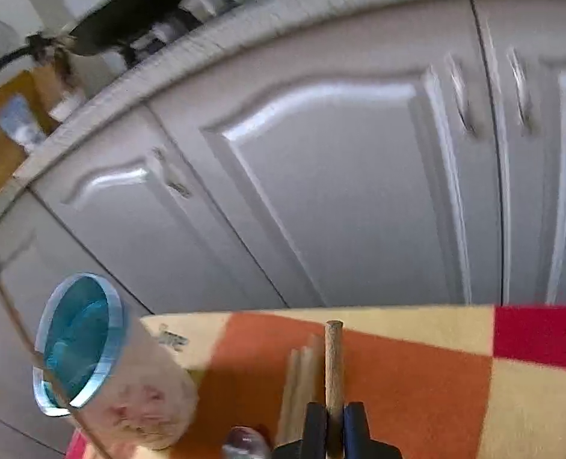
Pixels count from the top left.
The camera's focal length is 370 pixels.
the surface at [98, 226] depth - 0.757 m.
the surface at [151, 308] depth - 0.978 m.
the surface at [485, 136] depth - 0.397 m.
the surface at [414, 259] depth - 0.578 m.
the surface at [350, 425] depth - 0.094 m.
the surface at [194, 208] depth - 0.642 m.
